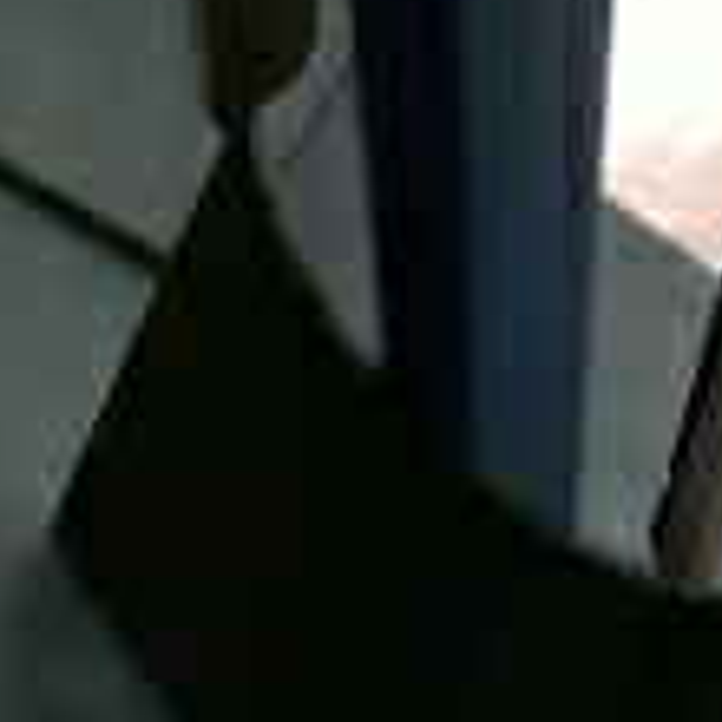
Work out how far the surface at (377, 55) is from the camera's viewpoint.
roughly 0.131 meters
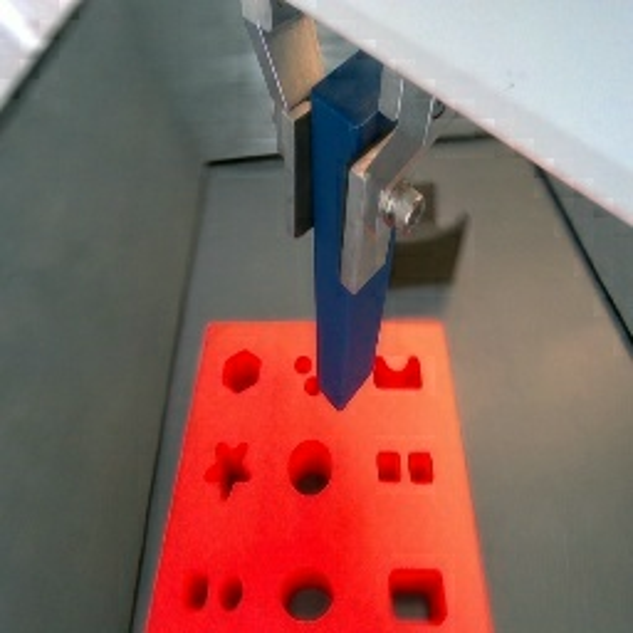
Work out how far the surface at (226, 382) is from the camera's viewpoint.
roughly 0.360 meters
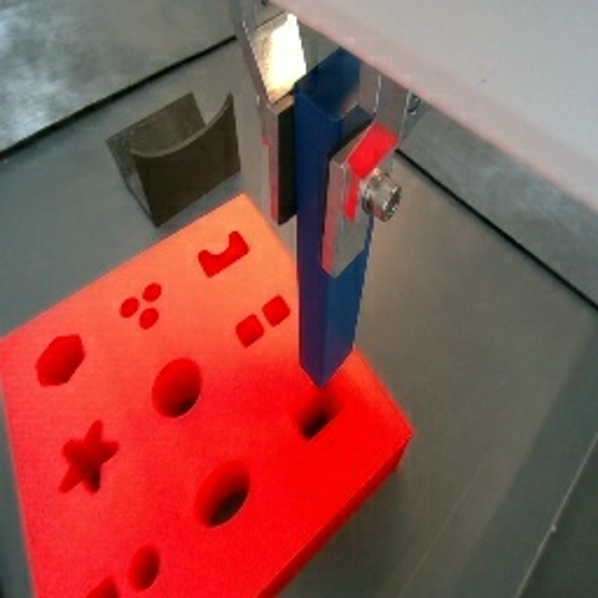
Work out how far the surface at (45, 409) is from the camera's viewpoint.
roughly 0.259 meters
